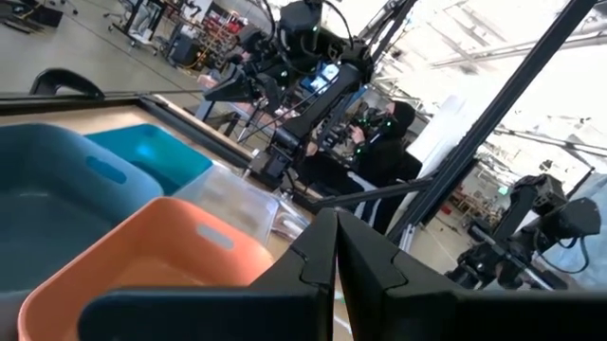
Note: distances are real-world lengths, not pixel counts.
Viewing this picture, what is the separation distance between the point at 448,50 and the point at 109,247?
5071 mm

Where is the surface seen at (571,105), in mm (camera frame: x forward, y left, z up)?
(3543, -3103, 789)

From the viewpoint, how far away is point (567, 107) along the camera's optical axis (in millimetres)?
3615

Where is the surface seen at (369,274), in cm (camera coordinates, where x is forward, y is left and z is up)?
(6.5, -1.4, -2.2)

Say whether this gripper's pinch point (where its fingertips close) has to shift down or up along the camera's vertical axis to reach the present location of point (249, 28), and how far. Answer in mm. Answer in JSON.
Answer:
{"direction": "up", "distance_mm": 254}

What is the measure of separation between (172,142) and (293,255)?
0.503 metres

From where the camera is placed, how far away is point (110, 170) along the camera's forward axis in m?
0.336

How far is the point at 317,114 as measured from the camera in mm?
740

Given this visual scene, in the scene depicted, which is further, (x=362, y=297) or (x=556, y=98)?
(x=556, y=98)

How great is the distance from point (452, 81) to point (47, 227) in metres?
5.128

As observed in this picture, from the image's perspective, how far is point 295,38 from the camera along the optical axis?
1.643ft

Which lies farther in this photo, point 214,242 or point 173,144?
point 173,144

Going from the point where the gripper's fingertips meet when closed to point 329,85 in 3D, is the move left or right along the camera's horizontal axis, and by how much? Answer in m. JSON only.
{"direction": "right", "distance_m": 0.049}

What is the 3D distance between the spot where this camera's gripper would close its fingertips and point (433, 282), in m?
0.054

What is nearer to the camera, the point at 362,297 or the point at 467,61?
the point at 362,297

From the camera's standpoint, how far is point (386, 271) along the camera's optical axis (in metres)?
0.063

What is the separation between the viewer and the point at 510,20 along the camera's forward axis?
11.212 feet

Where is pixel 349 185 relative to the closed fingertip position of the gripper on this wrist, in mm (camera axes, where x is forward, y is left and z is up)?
(2017, -295, -64)

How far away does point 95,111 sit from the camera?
1.905 ft

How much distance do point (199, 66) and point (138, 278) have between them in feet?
15.779

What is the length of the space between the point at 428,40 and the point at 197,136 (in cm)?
456.5

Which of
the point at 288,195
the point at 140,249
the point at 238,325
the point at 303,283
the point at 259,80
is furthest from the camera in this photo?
the point at 288,195

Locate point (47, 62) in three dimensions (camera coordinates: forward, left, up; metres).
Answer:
(2.797, 2.368, 1.024)

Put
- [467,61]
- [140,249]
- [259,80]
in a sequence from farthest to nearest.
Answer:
1. [467,61]
2. [259,80]
3. [140,249]

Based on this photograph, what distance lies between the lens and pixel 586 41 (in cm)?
289.9

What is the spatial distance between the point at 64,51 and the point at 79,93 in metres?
3.582

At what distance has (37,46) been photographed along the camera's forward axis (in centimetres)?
293.6
